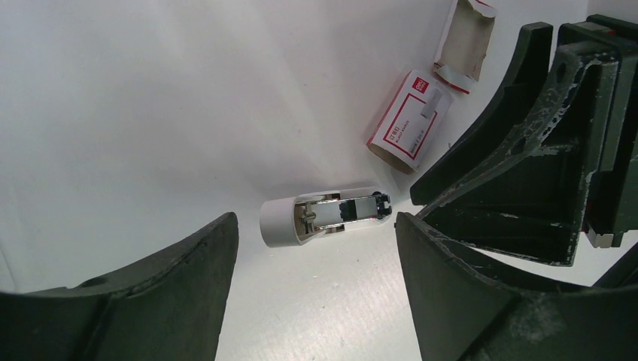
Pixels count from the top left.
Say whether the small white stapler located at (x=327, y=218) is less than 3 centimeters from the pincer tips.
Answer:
no
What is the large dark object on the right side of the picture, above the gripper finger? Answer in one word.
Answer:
Stapler
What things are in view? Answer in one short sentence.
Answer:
A small white stapler, a larger black stapler, a small red and white box, an open cardboard piece and two dark gripper fingers are on or over a white surface.
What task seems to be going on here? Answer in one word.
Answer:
Grasping
